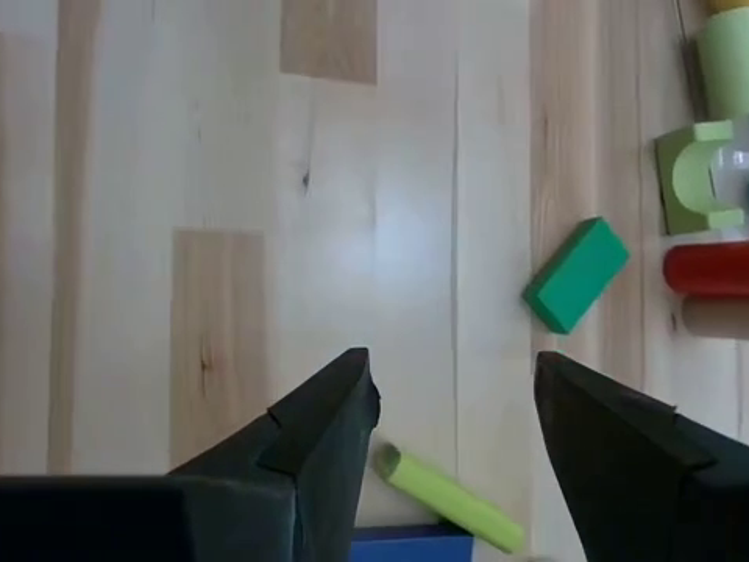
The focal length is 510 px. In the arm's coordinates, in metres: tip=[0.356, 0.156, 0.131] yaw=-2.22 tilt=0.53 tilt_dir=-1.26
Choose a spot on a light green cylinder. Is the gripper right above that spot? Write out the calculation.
Light green cylinder: at (729, 46)
Going straight down, the gripper lands at: (341, 341)
Error right in the image ≈ 0.222 m
Error up in the image ≈ 0.169 m
Image right, in the arm's axes = (cos(yaw), sin(yaw)) = (cos(-2.22), sin(-2.22)) = (-0.605, -0.797)
Image up, in the arm's axes = (-sin(yaw), cos(yaw)) = (0.797, -0.605)
Move = error right · image right + error up · image up = 0.222 · (-0.605, -0.797) + 0.169 · (0.797, -0.605) = (0.000, -0.279) m
New position = tip + move = (0.356, 0.156) + (0.000, -0.279) = (0.356, -0.123) m
Distance to move = √(0.000² + (-0.279)²) = 0.279 m
Lined up (within 0.02 m)? 0.279 ≥ 0.02, so no
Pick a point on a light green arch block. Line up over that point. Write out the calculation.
Light green arch block: at (698, 213)
Going straight down, the gripper lands at: (341, 341)
Error right in the image ≈ 0.199 m
Error up in the image ≈ 0.070 m
Image right, in the arm's axes = (cos(yaw), sin(yaw)) = (cos(-2.22), sin(-2.22)) = (-0.605, -0.797)
Image up, in the arm's axes = (-sin(yaw), cos(yaw)) = (0.797, -0.605)
Move = error right · image right + error up · image up = 0.199 · (-0.605, -0.797) + 0.070 · (0.797, -0.605) = (-0.065, -0.201) m
New position = tip + move = (0.356, 0.156) + (-0.065, -0.201) = (0.291, -0.045) m
Distance to move = √((-0.065)² + (-0.201)²) = 0.211 m
Already lined up (within 0.02 m)? 0.211 ≥ 0.02, so no
